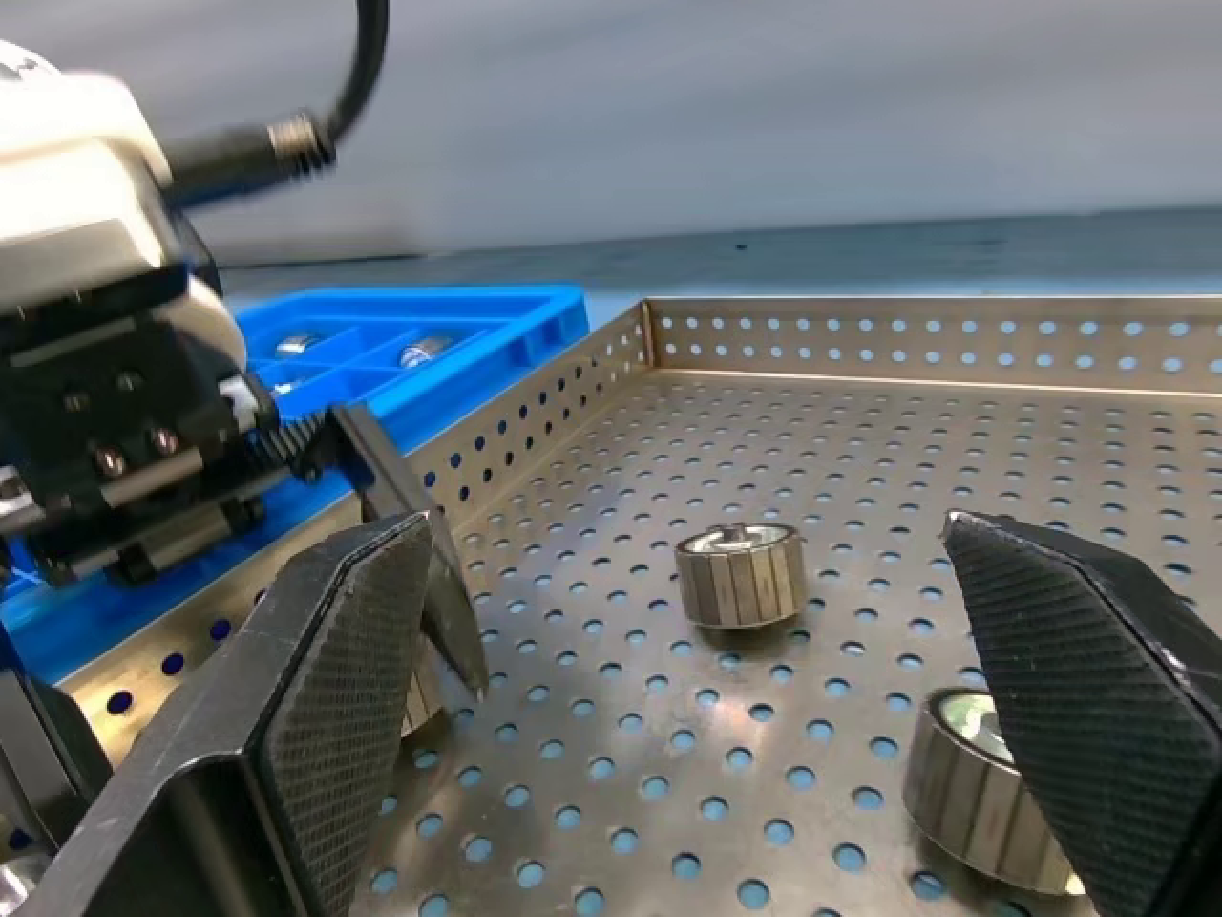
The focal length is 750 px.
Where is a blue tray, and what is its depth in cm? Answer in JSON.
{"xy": [506, 329], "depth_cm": 32.9}
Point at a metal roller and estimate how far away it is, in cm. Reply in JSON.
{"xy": [739, 572], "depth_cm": 20.1}
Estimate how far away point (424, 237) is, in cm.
84.7
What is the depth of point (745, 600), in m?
0.202
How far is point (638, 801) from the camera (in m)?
0.174
